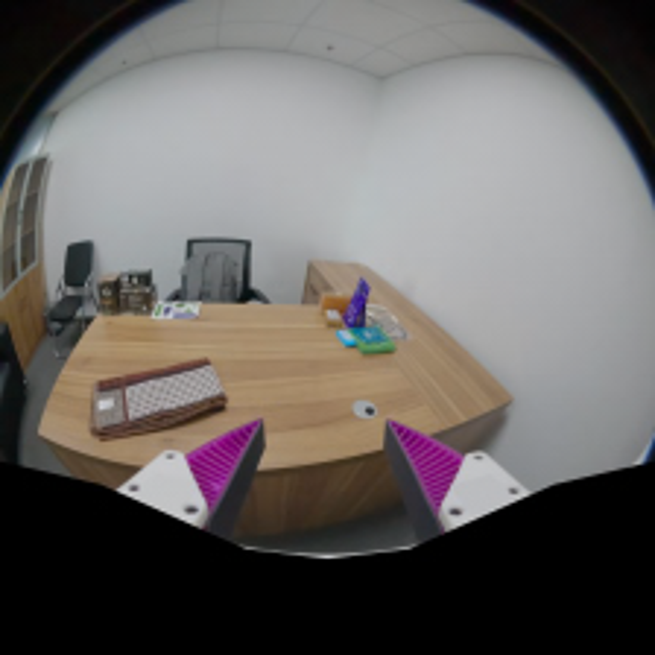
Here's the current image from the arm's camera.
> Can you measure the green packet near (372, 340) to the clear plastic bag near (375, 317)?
About 10.3 inches, straight-line.
